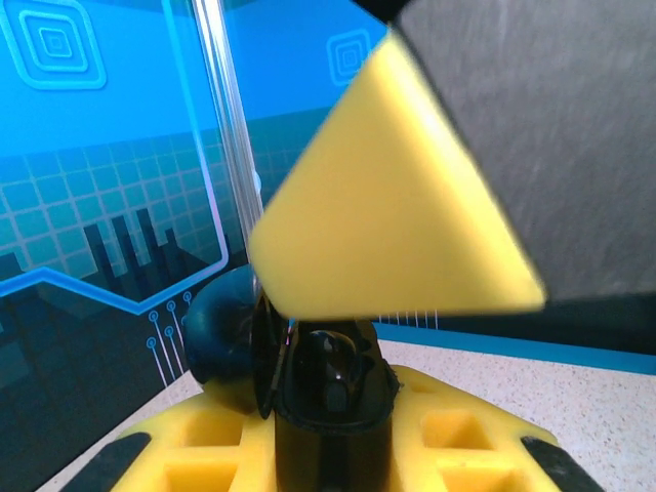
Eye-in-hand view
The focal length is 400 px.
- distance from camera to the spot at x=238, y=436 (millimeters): 68
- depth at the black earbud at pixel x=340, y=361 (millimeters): 68
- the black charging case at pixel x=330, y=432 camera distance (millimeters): 60
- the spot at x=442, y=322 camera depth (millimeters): 718
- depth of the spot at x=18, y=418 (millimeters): 486
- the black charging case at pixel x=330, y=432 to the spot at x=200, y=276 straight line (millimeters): 717
